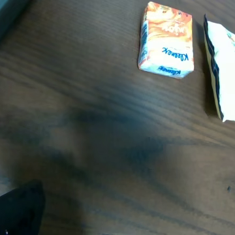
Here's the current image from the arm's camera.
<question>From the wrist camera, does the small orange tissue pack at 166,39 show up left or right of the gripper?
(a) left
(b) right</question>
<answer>(b) right</answer>
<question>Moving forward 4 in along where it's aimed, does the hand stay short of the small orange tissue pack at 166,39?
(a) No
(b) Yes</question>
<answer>(b) Yes</answer>
